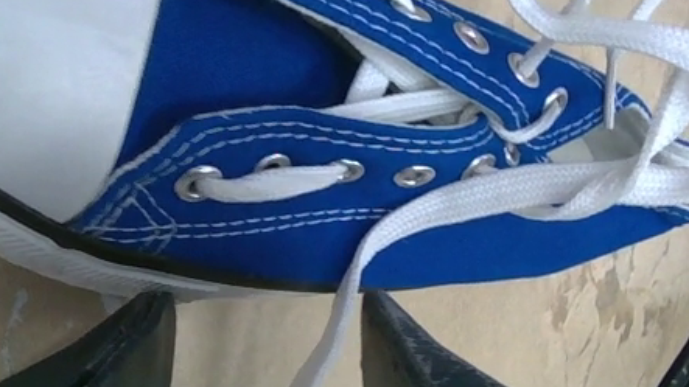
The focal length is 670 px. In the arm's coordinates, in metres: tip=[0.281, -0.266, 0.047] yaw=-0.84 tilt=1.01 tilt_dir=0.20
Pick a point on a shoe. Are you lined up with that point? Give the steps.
Shoe: at (182, 109)
Spot straight below the gripper: (240, 301)
Offset right in the image ≈ -0.024 m
Offset up in the image ≈ 0.042 m
Image right, in the arm's axes = (cos(yaw), sin(yaw)) = (cos(-0.84), sin(-0.84)) = (0.667, -0.745)
Image up, in the arm's axes = (-sin(yaw), cos(yaw)) = (0.745, 0.667)
Move = offset right × image right + offset up × image up = -0.024 × (0.667, -0.745) + 0.042 × (0.745, 0.667) = (0.015, 0.046) m
Goal = tip + move = (0.281, -0.266) + (0.015, 0.046) = (0.296, -0.220) m
Length of the move = √(0.015² + 0.046²) = 0.048 m
Lined up (within 0.02 m)? 0.048 ≥ 0.02, so no
